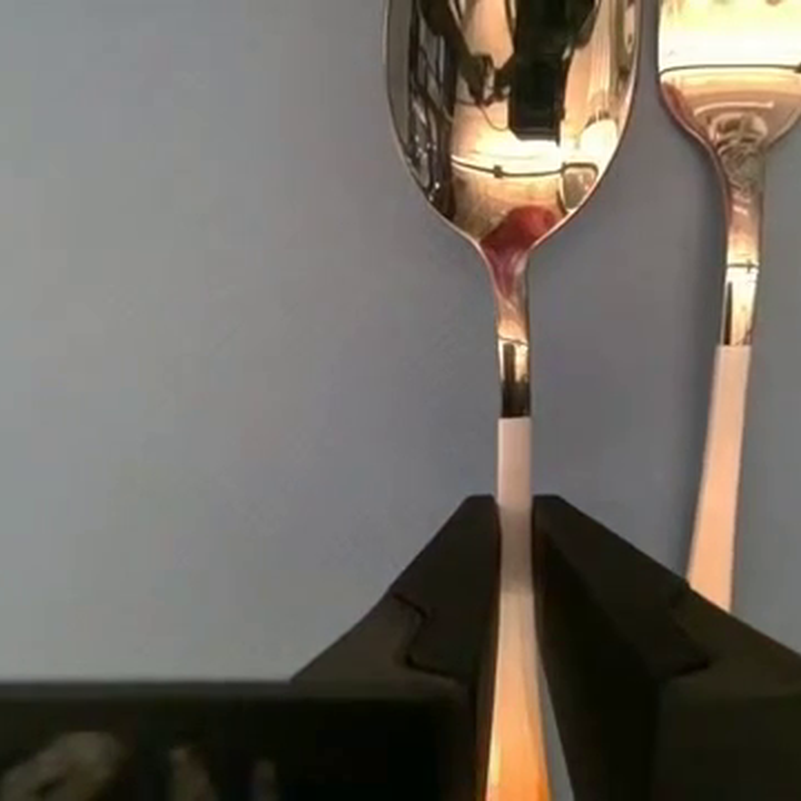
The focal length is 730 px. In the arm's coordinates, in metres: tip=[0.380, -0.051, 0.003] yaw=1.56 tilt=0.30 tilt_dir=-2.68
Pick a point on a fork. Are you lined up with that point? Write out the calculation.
Fork: at (735, 134)
Spot straight below the gripper: (528, 506)
Error right in the image ≈ 0.031 m
Error up in the image ≈ 0.059 m
Image right, in the arm's axes = (cos(yaw), sin(yaw)) = (cos(1.56), sin(1.56)) = (0.011, 1.000)
Image up, in the arm's axes = (-sin(yaw), cos(yaw)) = (-1.000, 0.011)
Move = error right × image right + error up × image up = 0.031 × (0.011, 1.000) + 0.059 × (-1.000, 0.011) = (-0.059, 0.032) m
Goal = tip + move = (0.380, -0.051) + (-0.059, 0.032) = (0.321, -0.019) m
Length of the move = √((-0.059)² + 0.032²) = 0.067 m
Lined up (within 0.02 m)? 0.067 ≥ 0.02, so no
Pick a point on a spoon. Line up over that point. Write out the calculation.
Spoon: at (510, 201)
Spot straight below the gripper: (528, 506)
Error right in the image ≈ -0.004 m
Error up in the image ≈ 0.048 m
Image right, in the arm's axes = (cos(yaw), sin(yaw)) = (cos(1.56), sin(1.56)) = (0.011, 1.000)
Image up, in the arm's axes = (-sin(yaw), cos(yaw)) = (-1.000, 0.011)
Move = error right × image right + error up × image up = -0.004 × (0.011, 1.000) + 0.048 × (-1.000, 0.011) = (-0.048, -0.003) m
Goal = tip + move = (0.380, -0.051) + (-0.048, -0.003) = (0.332, -0.054) m
Length of the move = √((-0.048)² + (-0.003)²) = 0.048 m
Already lined up (within 0.02 m)? 0.048 ≥ 0.02, so no
